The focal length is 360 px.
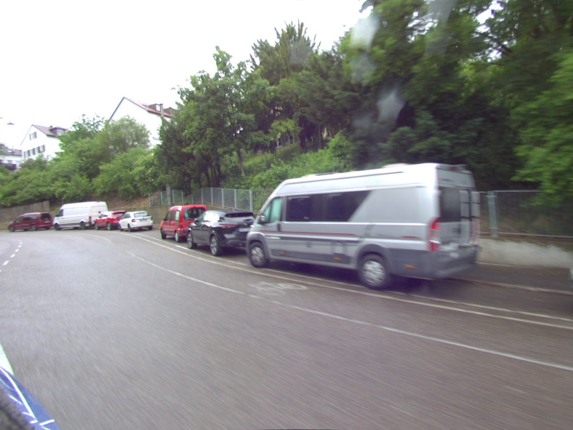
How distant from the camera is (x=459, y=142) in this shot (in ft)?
33.6

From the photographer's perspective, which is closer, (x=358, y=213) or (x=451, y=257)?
(x=451, y=257)

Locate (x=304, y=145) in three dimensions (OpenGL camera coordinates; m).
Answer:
(1.51, 5.47, -28.99)

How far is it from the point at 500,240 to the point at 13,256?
18857mm

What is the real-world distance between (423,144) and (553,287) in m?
4.51

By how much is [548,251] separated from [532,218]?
1942 millimetres

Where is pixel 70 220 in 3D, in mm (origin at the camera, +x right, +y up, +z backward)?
(-21091, -501, -35928)

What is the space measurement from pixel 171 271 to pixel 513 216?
10344 mm

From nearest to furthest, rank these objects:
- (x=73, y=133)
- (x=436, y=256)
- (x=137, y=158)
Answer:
(x=436, y=256)
(x=137, y=158)
(x=73, y=133)

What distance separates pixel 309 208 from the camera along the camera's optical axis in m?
8.76

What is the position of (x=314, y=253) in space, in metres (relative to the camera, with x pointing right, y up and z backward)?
(0.69, -0.90, -8.59)

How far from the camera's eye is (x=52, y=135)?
234ft

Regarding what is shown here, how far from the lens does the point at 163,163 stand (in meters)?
28.0

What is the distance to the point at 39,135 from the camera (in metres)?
70.9

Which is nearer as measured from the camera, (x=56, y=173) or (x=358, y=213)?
(x=358, y=213)

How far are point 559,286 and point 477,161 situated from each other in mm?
4704

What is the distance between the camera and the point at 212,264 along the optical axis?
36.3 ft

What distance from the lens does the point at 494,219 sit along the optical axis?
914 centimetres

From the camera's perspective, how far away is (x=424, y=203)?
646cm

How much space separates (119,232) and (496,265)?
27.9 m

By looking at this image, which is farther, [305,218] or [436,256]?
[305,218]

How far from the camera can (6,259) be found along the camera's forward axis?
1482 centimetres

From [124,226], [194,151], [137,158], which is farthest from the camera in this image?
[137,158]
